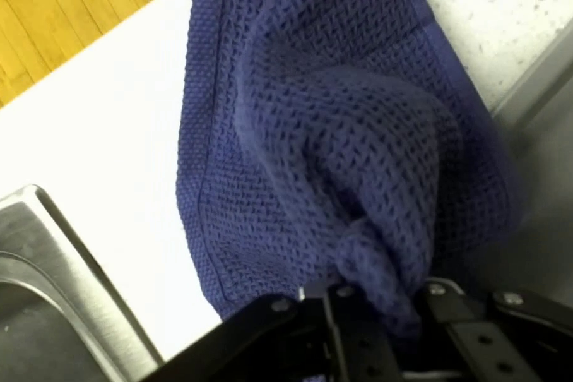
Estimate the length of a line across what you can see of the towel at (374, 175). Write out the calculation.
Actual size ≈ 15.0 cm
Edges: (177, 175), (517, 175)
Apparent size = 517 - 177 = 340 px
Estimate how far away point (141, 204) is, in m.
0.267
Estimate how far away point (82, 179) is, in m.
0.269
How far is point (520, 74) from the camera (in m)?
0.210
